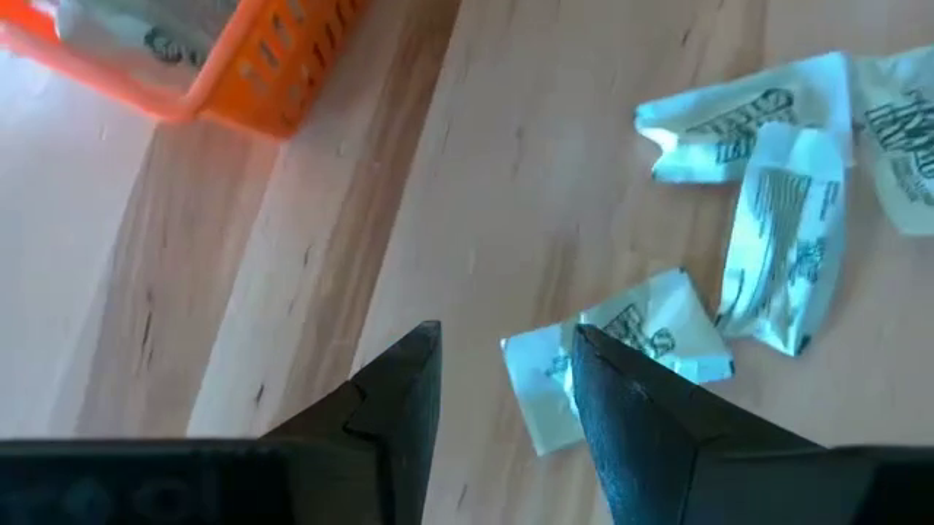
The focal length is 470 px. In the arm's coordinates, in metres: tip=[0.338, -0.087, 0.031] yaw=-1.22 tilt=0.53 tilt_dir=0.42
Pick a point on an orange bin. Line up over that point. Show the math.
Orange bin: at (254, 88)
Going straight down, the gripper lands at: (509, 349)
Error right in the picture: about -0.063 m
Error up in the picture: about 0.064 m
Picture right, in the arm's axes = (cos(yaw), sin(yaw)) = (cos(-1.22), sin(-1.22)) = (0.344, -0.939)
Picture up, in the arm's axes = (-sin(yaw), cos(yaw)) = (0.939, 0.344)
Move = error right * picture right + error up * picture up = -0.063 * (0.344, -0.939) + 0.064 * (0.939, 0.344) = (0.038, 0.081) m
New position = tip + move = (0.338, -0.087) + (0.038, 0.081) = (0.376, -0.006) m
Distance to move = sqrt(0.038^2 + 0.081^2) = 0.089 m
Lined up before the move (within 0.02 m)? 0.089 >= 0.02, so no
